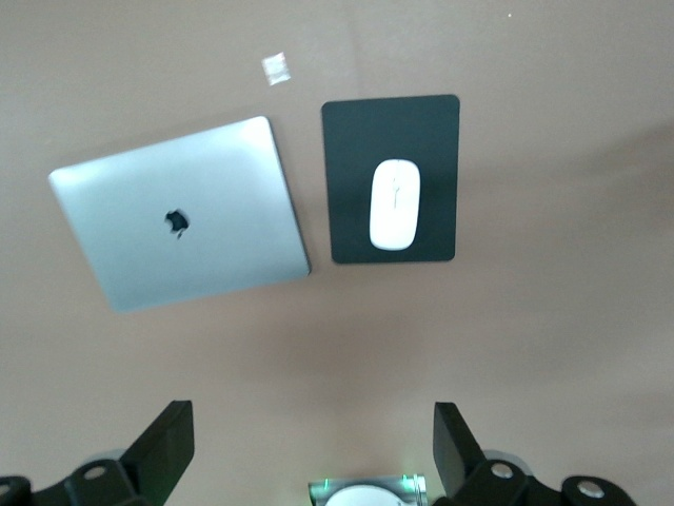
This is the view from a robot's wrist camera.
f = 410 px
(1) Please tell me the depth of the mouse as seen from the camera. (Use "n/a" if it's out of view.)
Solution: Approximately 20 inches
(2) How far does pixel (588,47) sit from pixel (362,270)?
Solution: Approximately 14 inches
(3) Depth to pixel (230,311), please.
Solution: Approximately 23 inches
